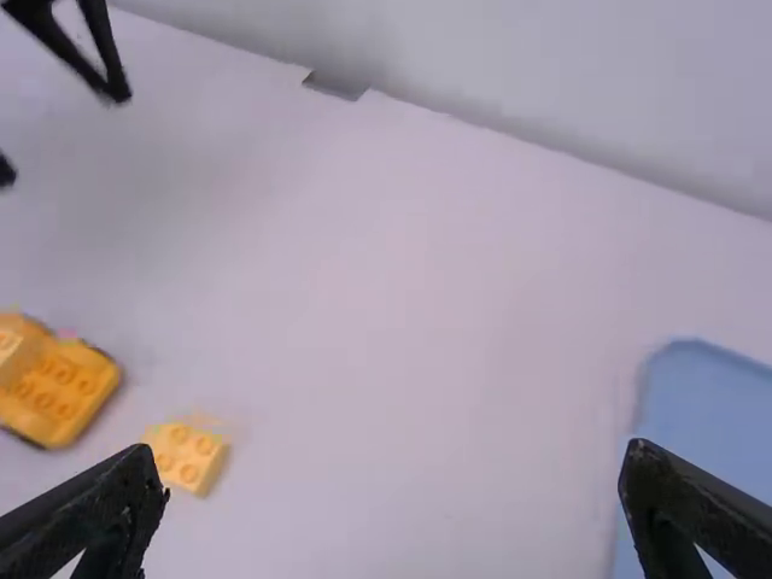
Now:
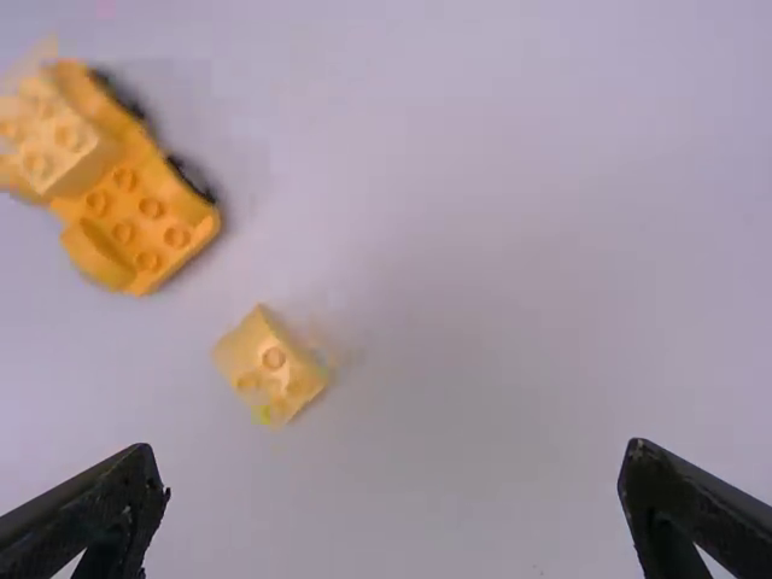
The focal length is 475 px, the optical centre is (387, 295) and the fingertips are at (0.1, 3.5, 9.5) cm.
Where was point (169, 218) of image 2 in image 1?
[78, 377]
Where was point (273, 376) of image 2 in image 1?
[184, 447]
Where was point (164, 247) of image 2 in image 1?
[77, 398]
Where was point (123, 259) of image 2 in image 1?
[46, 416]
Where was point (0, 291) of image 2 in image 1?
out of view
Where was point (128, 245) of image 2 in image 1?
[48, 407]
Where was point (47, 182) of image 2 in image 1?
out of view
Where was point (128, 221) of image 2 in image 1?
[46, 392]
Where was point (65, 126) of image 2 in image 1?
[1, 335]
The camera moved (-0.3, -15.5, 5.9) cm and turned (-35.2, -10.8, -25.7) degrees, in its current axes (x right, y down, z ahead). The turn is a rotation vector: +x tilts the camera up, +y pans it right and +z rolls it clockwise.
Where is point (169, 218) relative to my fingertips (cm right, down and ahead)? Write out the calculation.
In image 1: (78, 377)
Lens distortion: small
With the camera's turn undone = (78, 377) rotated by (35.2, 10.8, 25.7) degrees = (215, -55)
Shift in y = -55 - 218 = -273 px
Pixels from centre = -55 - 295 = -350 px
Depth = (focal length * move down - pixels from centre * move ahead) / shift = (475 * (-15.5) - (-350) * 5.9) / (-273) = (-7362.5 - (-2065)) / (-273) = -5297.5 / (-273) = 19.4 cm
Right of the camera = (x - centre x) * depth / focal length = (169 - 387) * 19.4 / 475 = -8.9 cm
Down from the camera = (y - centre y) * depth / focal length = (218 - 295) * 19.4 / 475 = -3.1 cm
Offset = (right, down, depth) - fingertips = (-8.9, -3.1, 19.4) - (0.1, 3.5, 9.5) = (-9.0, -6.6, 9.9) cm
Between the fingers? no
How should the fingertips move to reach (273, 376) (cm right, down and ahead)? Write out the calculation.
In image 1: (184, 447)
Lens distortion: small
With the camera's turn undone = (184, 447) rotated by (35.2, 10.8, 25.7) degrees = (298, 71)
Shift in y = 71 - 376 = -305 px
Pixels from centre = 71 - 295 = -224 px
Depth = (focal length * move down - pixels from centre * move ahead) / shift = (475 * (-15.5) - (-224) * 5.9) / (-305) = (-7362.5 - (-1321.6)) / (-305) = -6040.9 / (-305) = 19.8 cm
Right of the camera = (x - centre x) * depth / focal length = (273 - 387) * 19.8 / 475 = -4.8 cm
Down from the camera = (y - centre y) * depth / focal length = (376 - 295) * 19.8 / 475 = 3.4 cm
Offset = (right, down, depth) - fingertips = (-4.8, 3.4, 19.8) - (0.1, 3.5, 9.5) = (-4.9, -0.1, 10.3) cm
Between the fingers? no
